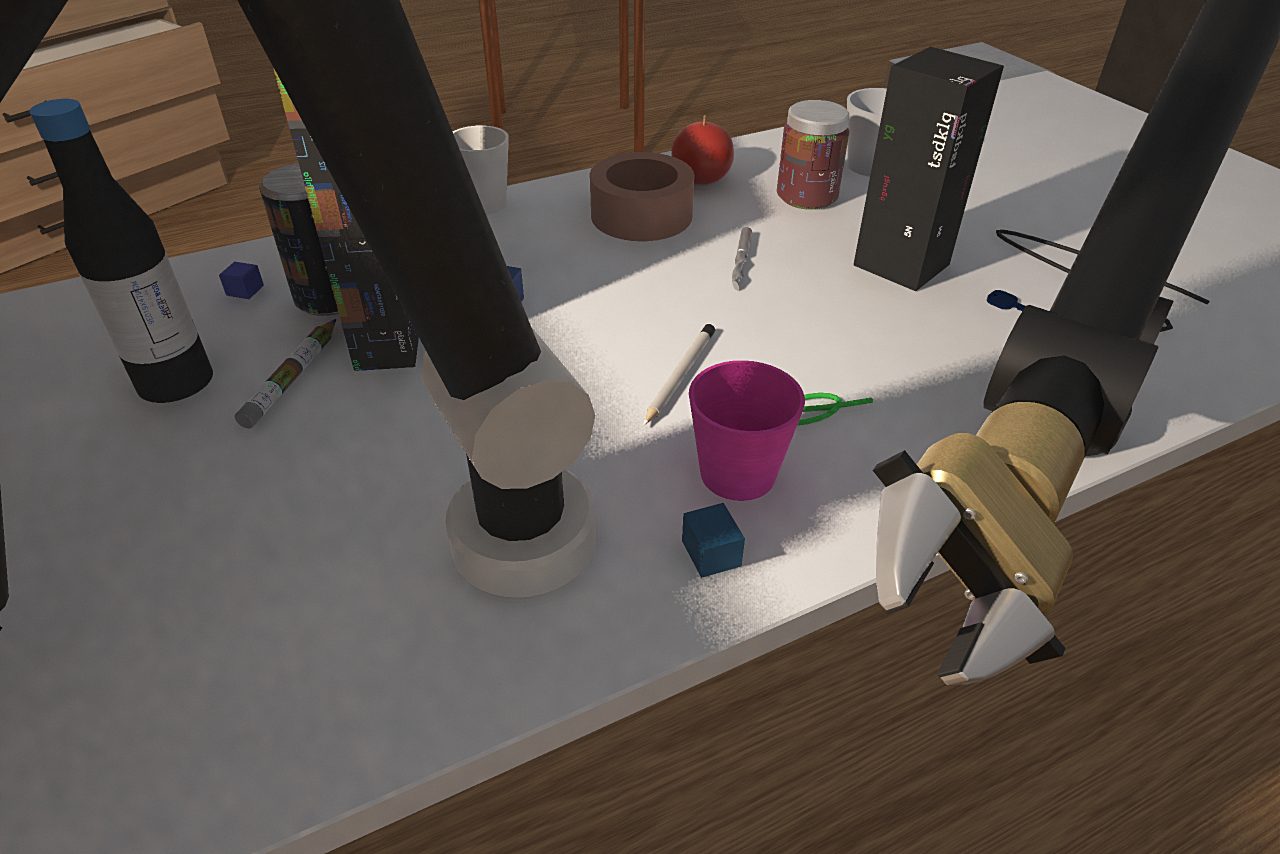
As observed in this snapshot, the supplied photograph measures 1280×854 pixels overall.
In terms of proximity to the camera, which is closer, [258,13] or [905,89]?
[258,13]

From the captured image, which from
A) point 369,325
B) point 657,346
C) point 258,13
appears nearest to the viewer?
point 258,13

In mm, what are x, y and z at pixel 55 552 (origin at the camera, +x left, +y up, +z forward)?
(396, -85, 595)

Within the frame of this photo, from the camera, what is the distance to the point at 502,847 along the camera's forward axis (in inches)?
40.89

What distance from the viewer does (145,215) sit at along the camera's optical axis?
64.6 centimetres

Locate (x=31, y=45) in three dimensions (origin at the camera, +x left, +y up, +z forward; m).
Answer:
(0.216, 0.135, 0.311)

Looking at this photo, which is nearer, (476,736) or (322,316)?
(476,736)

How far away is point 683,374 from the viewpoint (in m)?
0.732

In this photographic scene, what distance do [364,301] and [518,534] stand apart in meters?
0.266

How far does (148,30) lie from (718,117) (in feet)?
4.994

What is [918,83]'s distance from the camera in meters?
0.740

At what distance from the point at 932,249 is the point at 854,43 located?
2.709m

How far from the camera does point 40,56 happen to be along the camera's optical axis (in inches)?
75.21

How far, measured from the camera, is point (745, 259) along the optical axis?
871 mm

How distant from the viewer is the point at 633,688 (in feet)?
1.708

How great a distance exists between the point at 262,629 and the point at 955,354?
0.589 meters

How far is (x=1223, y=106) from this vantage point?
1.641 feet

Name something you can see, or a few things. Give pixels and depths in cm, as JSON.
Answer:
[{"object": "box", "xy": [924, 164], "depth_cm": 77.2}]
